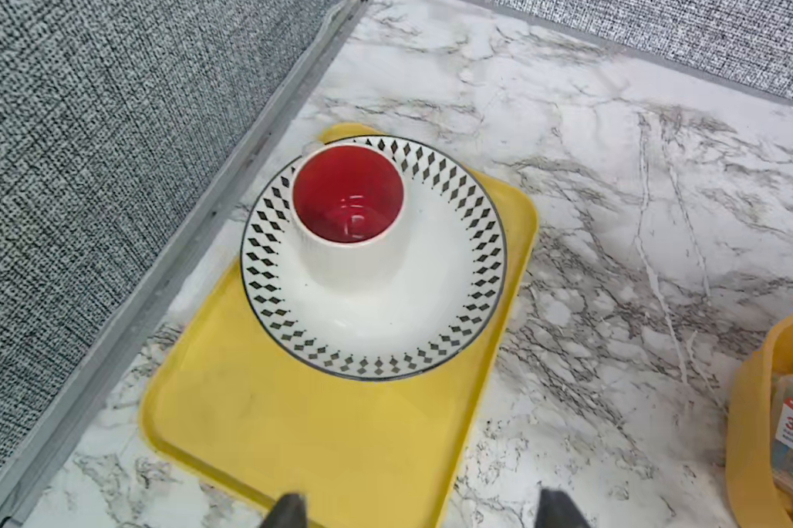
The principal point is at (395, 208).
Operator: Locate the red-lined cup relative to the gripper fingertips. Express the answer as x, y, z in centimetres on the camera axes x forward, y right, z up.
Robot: (30.9, -5.1, 7.2)
